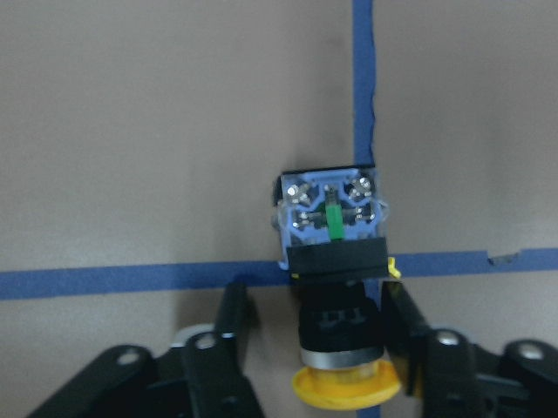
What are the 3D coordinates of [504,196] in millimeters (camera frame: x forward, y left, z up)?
(177, -95, 5)

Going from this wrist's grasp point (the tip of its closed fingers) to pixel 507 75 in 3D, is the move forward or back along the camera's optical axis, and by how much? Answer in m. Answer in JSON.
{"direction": "forward", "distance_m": 0.019}

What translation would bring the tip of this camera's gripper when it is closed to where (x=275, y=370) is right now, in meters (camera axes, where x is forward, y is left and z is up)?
(0.001, 0.016, -0.025)

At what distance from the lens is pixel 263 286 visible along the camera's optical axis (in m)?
0.160

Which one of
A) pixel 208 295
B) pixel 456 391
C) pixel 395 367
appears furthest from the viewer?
pixel 208 295

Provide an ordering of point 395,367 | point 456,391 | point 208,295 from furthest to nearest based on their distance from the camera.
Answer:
point 208,295
point 395,367
point 456,391

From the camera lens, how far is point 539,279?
0.588ft

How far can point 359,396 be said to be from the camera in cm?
12.8

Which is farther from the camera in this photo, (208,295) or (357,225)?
(208,295)

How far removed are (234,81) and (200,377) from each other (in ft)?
0.362

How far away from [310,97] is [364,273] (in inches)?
2.92

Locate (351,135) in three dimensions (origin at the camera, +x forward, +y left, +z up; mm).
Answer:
(166, -27, 30)

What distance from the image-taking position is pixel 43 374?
0.147m

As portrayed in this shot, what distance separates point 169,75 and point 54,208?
0.213 feet

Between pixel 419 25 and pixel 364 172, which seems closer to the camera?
pixel 364 172

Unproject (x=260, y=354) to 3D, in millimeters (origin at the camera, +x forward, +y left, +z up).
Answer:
(159, 10, -57)

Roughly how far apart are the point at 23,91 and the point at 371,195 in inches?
5.12

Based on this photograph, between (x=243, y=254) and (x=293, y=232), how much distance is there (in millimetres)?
33

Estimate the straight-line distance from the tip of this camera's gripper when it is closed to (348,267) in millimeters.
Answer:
33

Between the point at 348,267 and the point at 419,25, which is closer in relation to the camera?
the point at 348,267

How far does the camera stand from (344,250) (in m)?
0.133

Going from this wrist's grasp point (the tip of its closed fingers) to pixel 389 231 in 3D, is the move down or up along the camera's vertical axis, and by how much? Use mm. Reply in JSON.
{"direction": "up", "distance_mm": 29}

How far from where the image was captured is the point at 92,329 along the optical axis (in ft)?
0.491

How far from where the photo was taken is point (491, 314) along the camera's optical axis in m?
0.175

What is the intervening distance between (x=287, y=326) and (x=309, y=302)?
25 millimetres

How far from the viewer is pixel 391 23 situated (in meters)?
0.170

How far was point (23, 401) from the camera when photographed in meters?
0.145
